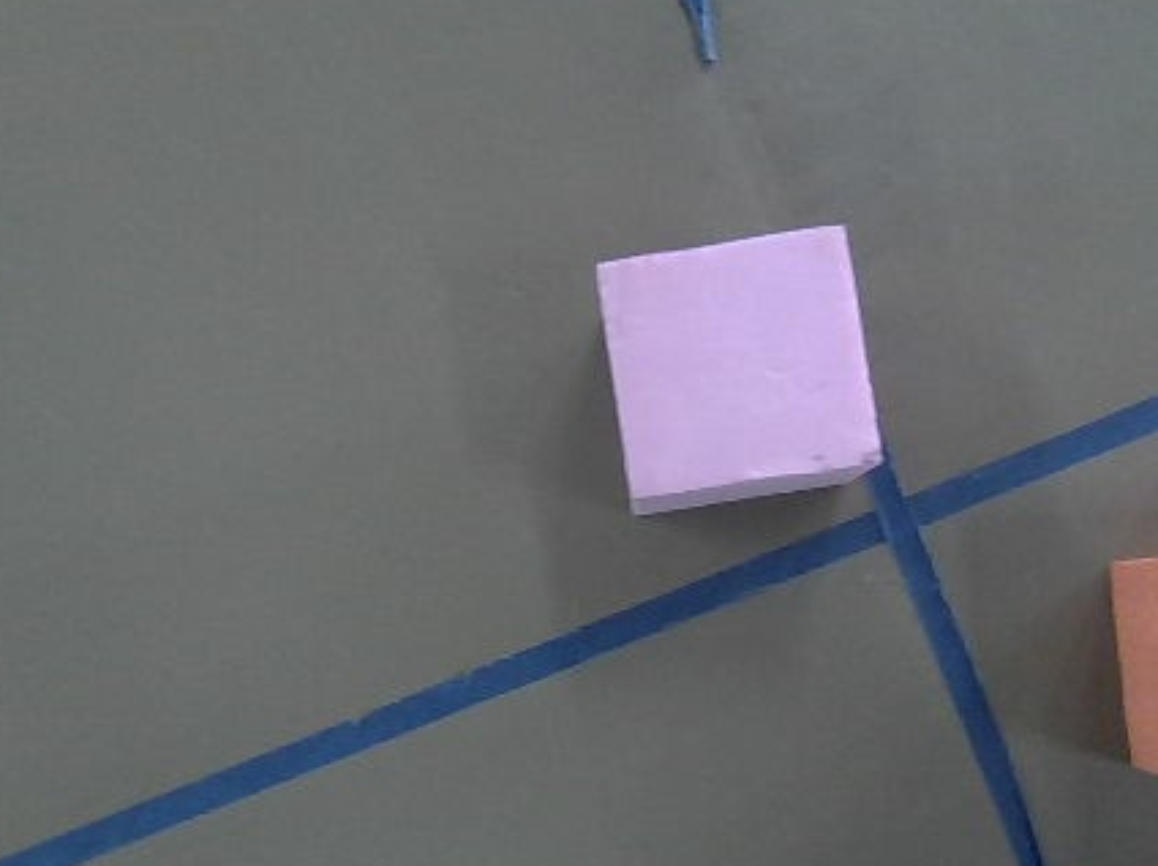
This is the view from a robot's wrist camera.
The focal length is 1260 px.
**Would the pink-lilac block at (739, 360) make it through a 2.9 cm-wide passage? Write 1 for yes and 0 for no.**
0

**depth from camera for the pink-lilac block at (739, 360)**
roughly 0.306 m

